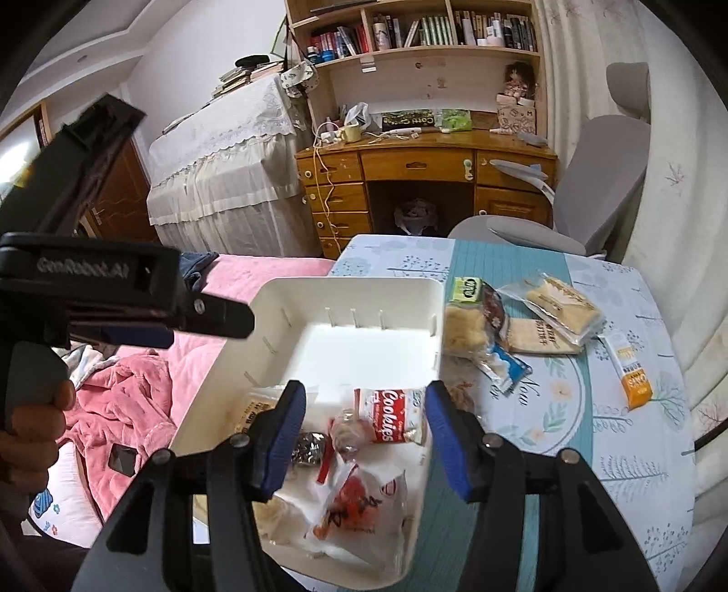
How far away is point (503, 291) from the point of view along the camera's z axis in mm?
370

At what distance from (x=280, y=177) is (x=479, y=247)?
1170mm

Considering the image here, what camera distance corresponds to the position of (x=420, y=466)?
24.9 centimetres

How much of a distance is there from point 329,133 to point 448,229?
902mm

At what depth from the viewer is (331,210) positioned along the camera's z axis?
52.79 inches

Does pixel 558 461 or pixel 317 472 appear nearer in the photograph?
pixel 558 461

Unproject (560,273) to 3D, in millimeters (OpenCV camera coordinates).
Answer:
(352, -75, 411)

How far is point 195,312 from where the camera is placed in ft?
0.294

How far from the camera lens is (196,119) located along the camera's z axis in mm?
1251

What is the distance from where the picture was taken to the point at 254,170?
1195mm

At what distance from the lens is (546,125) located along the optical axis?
2.823 feet

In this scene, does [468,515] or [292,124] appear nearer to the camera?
[468,515]

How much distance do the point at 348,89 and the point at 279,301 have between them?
1588mm

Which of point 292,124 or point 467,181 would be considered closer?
point 467,181

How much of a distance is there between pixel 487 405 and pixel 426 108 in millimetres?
1586

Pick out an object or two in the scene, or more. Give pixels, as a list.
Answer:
- patterned table (599, 436)

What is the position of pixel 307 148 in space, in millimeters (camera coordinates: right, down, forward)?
(-291, -837, 1213)

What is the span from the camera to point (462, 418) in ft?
0.297
